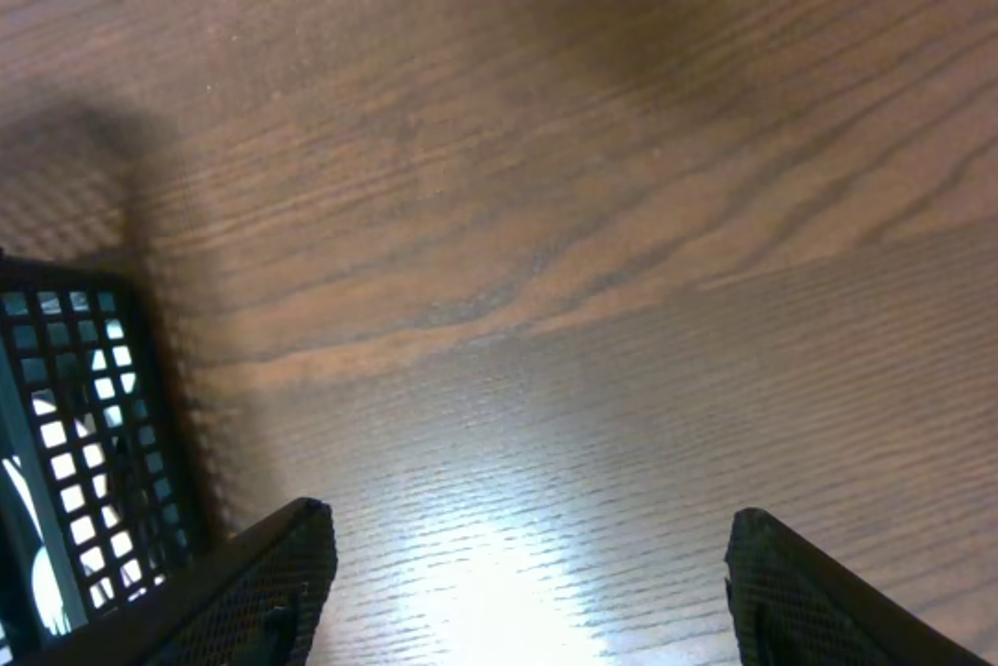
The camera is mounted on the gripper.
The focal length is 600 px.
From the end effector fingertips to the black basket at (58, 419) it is 0.210 m.
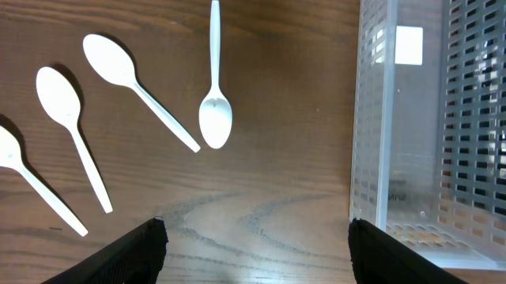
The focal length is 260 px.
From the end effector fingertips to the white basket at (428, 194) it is 0.300 m.
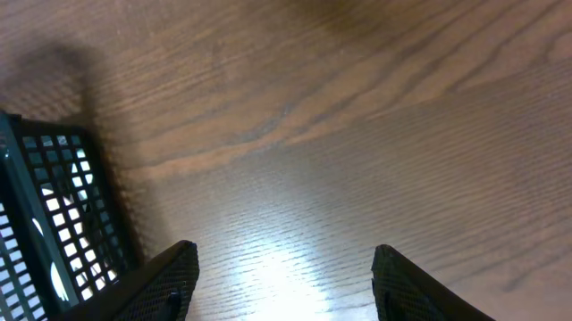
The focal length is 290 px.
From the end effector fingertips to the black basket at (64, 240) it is 0.203 m.
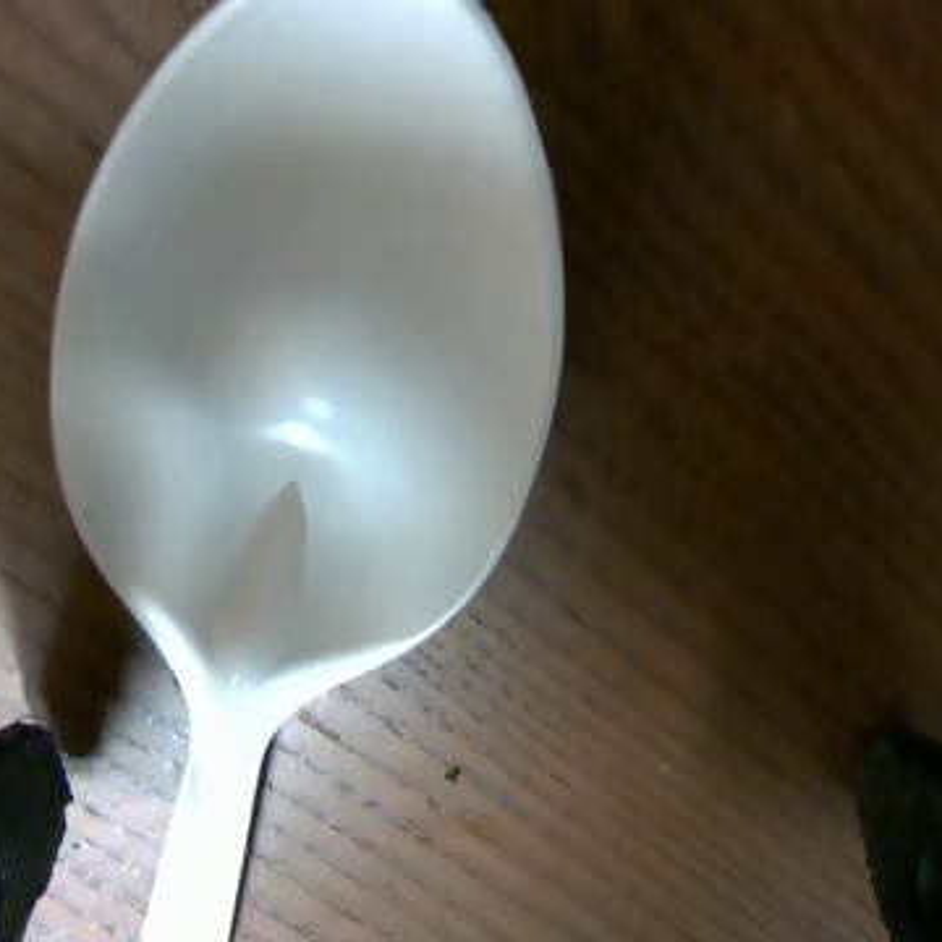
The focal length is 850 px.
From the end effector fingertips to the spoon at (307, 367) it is 0.050 m.
